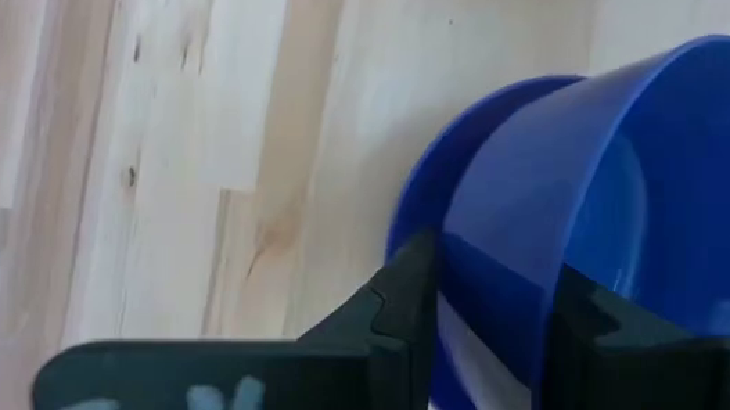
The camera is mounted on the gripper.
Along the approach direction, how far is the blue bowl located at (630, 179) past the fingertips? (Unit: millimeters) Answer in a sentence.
Depth-wise, along the approach, the blue bowl located at (630, 179) lies in front of the fingers by 48mm.
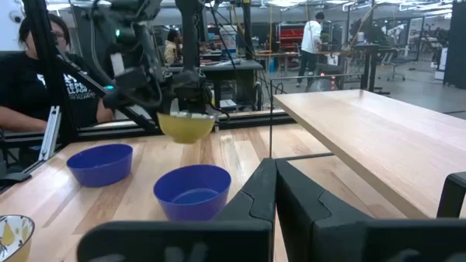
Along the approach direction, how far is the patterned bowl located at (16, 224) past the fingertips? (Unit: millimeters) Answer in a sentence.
Depth-wise, along the approach, the patterned bowl located at (16, 224) lies in front of the fingers by 147mm.
